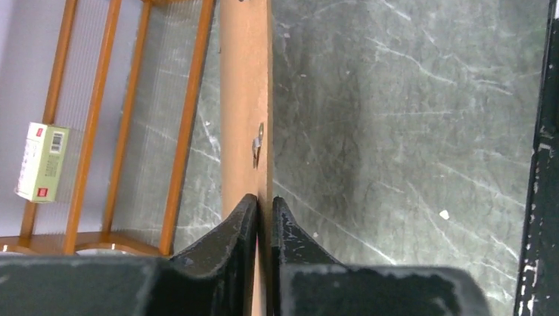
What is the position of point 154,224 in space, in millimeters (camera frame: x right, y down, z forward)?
(-227, 122, 591)

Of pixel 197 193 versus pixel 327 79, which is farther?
pixel 197 193

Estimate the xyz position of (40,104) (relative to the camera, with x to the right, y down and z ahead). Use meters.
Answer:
(-0.387, -0.086, 0.525)

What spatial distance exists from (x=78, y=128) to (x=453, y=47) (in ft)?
1.762

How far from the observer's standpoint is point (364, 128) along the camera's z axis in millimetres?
423

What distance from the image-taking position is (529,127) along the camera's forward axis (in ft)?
1.100

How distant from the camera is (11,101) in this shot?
49.3cm

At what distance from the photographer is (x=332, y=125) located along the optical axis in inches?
17.54

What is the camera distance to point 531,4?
350mm

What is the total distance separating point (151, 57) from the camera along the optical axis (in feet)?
2.145

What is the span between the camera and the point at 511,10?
35.8 cm

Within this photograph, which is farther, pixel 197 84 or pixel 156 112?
pixel 156 112

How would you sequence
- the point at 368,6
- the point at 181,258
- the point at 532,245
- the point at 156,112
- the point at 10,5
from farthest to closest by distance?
the point at 156,112 > the point at 10,5 > the point at 368,6 > the point at 532,245 > the point at 181,258

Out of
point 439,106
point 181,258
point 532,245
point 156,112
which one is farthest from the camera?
point 156,112

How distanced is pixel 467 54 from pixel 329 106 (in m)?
0.174

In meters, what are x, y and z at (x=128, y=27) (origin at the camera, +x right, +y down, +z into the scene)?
(-0.290, -0.250, 0.626)

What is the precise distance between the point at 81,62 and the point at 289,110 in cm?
37.3

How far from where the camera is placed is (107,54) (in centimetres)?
47.1

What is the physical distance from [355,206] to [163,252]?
338 millimetres

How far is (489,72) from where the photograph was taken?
0.360m

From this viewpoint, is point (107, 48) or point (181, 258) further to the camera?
point (107, 48)

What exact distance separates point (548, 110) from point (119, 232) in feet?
2.247

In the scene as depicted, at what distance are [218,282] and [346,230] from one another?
1.225 ft
